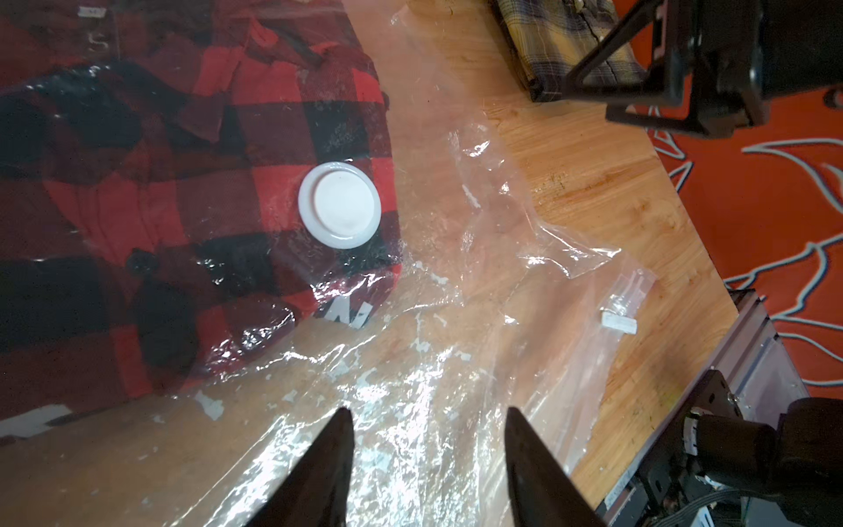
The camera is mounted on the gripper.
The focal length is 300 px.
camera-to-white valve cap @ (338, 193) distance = 17.8 cm
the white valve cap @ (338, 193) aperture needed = 4.9 cm
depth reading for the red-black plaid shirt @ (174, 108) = 15.3 cm
